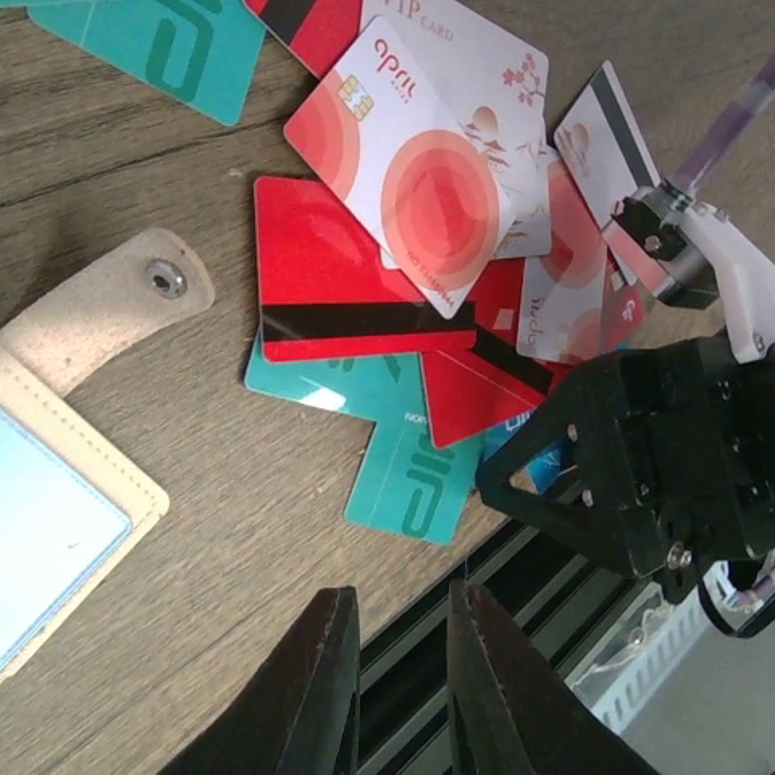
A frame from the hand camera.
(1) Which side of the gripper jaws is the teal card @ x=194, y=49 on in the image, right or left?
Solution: left
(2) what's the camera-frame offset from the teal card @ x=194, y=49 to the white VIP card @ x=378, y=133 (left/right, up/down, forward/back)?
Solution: right by 0.048 m, down by 0.010 m, forward by 0.032 m
